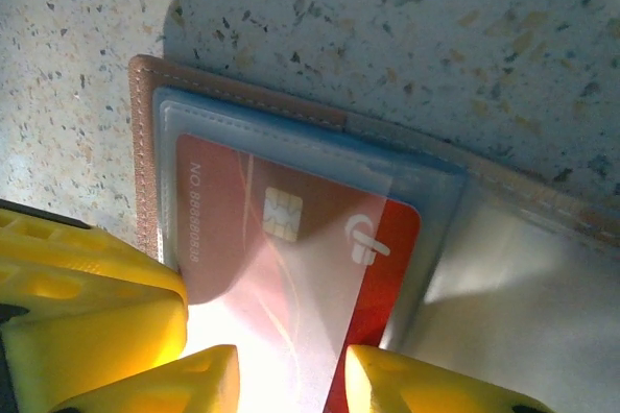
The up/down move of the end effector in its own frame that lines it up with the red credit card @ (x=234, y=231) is 27 millimeters up.
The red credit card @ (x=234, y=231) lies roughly 34 millimeters from the fingertips.
